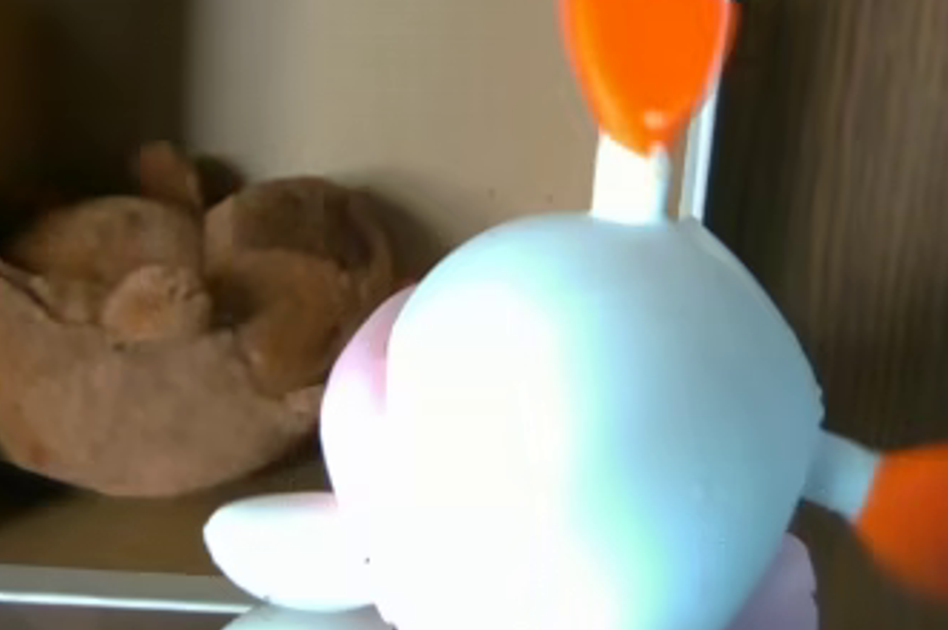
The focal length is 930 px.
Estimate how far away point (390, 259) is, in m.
0.28
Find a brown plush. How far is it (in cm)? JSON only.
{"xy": [141, 333], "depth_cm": 21.5}
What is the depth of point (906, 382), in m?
0.34
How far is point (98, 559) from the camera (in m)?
0.22
